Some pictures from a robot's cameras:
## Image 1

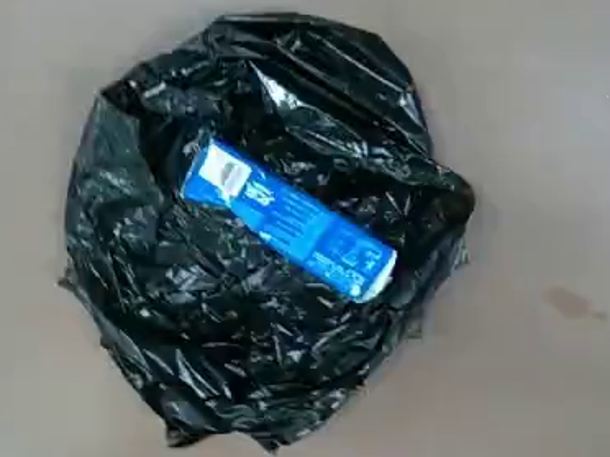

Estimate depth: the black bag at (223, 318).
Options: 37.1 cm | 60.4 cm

60.4 cm

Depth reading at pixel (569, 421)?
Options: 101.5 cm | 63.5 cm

63.5 cm

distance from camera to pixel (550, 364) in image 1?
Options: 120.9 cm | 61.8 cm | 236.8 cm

61.8 cm

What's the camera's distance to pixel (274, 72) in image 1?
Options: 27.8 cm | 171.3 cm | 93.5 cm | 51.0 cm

51.0 cm

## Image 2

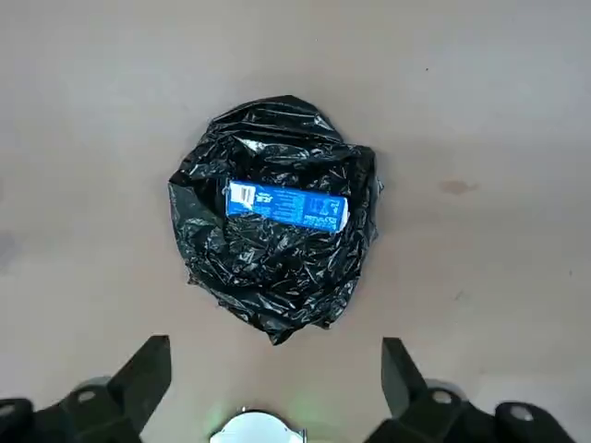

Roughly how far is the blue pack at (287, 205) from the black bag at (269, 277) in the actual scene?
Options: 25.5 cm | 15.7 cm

15.7 cm

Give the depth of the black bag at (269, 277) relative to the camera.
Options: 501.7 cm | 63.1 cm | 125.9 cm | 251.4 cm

63.1 cm

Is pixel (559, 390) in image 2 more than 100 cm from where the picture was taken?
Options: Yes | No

No

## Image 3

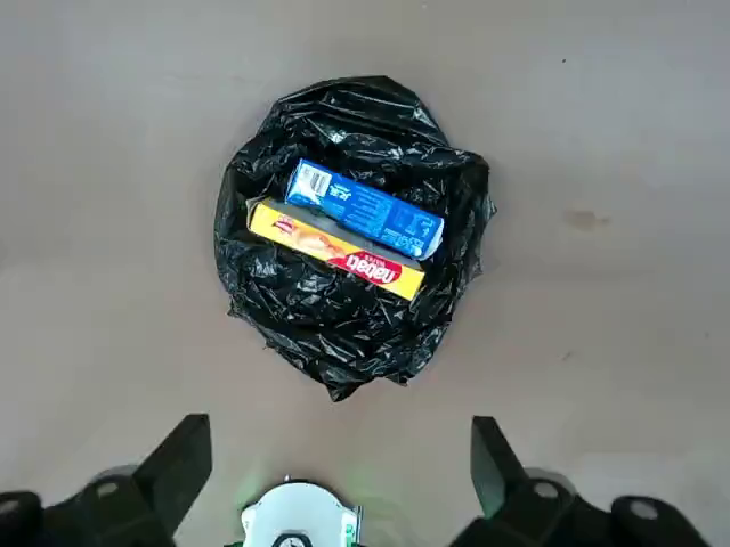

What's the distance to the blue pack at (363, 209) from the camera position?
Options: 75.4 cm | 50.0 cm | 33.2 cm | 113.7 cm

50.0 cm

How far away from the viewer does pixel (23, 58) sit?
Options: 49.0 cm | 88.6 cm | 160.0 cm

49.0 cm

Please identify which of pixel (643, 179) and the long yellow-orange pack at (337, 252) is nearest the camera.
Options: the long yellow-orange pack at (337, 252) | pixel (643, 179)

the long yellow-orange pack at (337, 252)

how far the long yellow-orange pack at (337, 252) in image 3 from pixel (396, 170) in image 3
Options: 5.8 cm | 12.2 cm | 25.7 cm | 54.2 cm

12.2 cm

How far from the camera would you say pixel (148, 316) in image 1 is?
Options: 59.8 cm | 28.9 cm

59.8 cm

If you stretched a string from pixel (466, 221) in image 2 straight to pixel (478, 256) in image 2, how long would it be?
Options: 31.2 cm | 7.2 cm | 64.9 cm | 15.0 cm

7.2 cm

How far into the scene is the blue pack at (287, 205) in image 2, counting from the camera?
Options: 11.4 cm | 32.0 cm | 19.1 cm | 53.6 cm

53.6 cm

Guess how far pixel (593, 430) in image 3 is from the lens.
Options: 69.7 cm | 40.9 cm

69.7 cm

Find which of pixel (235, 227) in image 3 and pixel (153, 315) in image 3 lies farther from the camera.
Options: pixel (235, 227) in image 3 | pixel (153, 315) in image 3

pixel (153, 315) in image 3

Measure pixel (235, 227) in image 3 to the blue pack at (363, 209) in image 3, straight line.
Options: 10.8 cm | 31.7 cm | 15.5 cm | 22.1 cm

15.5 cm

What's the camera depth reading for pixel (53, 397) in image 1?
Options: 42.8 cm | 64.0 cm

64.0 cm

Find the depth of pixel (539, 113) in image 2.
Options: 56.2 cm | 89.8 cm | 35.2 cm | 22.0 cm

56.2 cm

